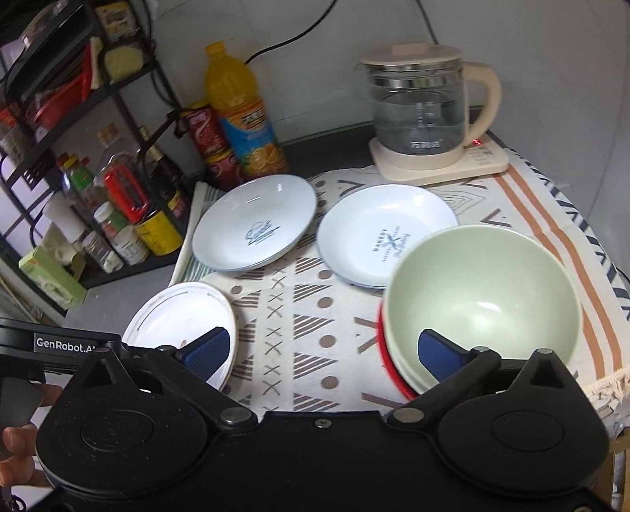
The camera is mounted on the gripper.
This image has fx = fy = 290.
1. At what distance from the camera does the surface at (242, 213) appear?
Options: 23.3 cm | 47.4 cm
47.4 cm
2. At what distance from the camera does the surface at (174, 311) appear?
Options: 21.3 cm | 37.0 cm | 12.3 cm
37.0 cm
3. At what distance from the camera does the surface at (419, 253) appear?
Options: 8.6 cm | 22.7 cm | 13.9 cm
22.7 cm
